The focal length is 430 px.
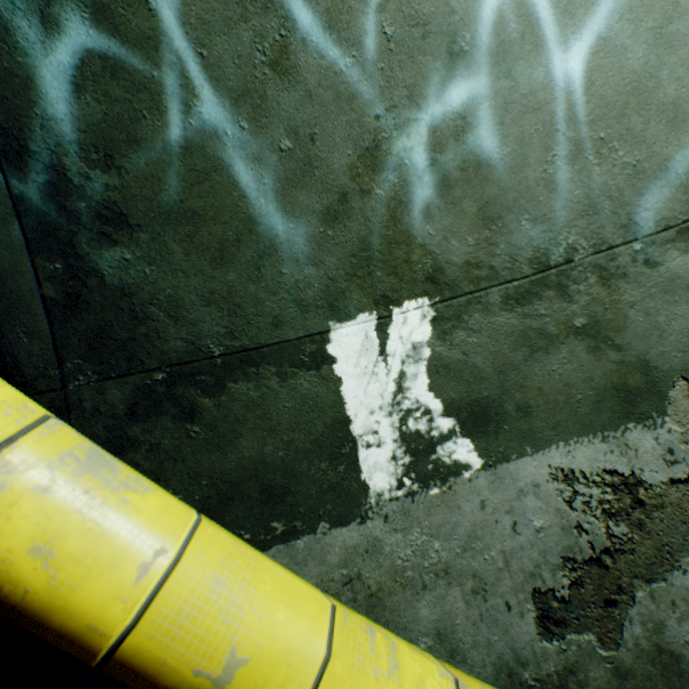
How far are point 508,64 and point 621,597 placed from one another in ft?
8.62

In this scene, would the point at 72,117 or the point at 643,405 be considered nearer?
the point at 72,117

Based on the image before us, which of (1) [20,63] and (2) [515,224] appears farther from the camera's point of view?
(2) [515,224]

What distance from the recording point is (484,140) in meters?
2.18

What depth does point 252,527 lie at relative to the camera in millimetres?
2072

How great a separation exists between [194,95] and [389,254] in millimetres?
1169

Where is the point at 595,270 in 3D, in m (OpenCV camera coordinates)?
(1.34, -0.39, 2.24)

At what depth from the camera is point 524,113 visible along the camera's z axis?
6.97ft

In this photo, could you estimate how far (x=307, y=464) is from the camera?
217 centimetres

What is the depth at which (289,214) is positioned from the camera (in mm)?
2187

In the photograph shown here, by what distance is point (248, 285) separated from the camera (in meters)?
2.22

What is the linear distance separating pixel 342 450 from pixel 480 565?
2.93 ft

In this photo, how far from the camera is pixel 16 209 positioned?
74.8 inches

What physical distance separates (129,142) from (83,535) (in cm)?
167

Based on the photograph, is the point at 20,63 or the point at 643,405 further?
the point at 643,405

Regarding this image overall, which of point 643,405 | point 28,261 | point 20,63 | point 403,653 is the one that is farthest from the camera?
point 643,405

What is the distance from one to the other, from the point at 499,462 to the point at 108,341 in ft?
6.72

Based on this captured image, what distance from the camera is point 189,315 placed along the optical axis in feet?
7.11

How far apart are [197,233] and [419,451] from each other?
1.58 m

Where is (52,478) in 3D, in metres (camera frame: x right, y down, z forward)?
(-0.68, 0.31, 1.01)

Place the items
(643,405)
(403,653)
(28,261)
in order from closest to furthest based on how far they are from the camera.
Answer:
(403,653) < (28,261) < (643,405)

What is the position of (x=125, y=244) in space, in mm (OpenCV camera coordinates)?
(-1036, -477, 2049)

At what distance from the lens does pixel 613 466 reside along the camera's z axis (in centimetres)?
213
